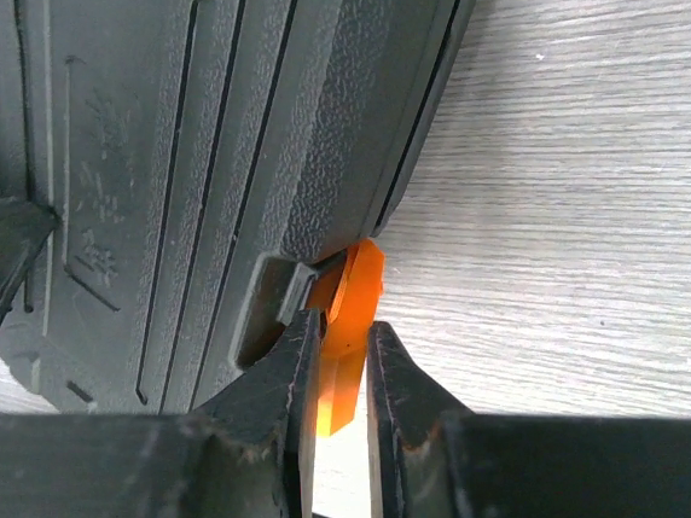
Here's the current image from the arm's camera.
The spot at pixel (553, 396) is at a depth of 19.8 cm.
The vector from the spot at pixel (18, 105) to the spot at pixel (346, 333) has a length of 12.2 cm.
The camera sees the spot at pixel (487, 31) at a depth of 15.9 cm.
